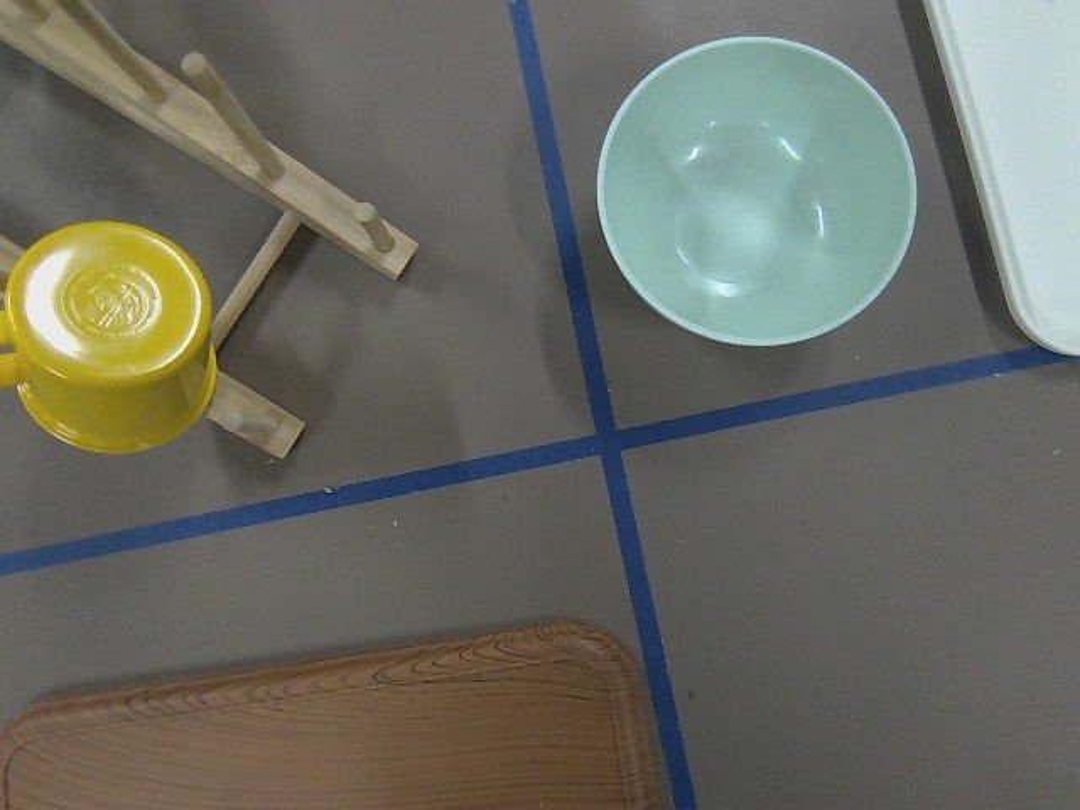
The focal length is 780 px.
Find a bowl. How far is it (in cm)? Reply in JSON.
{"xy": [758, 189], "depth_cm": 37.2}
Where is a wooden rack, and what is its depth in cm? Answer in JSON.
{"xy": [286, 169], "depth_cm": 35.6}
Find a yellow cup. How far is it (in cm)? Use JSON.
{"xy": [107, 334], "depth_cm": 27.6}
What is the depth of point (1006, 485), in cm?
37.6
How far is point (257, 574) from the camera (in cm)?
37.6
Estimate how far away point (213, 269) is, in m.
0.387
